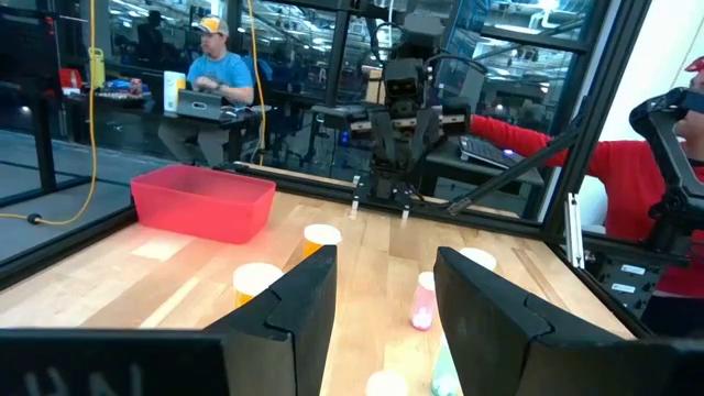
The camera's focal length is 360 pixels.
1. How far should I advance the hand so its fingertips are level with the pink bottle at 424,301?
9.3 inches
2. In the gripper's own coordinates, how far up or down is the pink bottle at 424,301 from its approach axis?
down: 7.2 inches
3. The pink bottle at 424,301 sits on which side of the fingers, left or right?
right
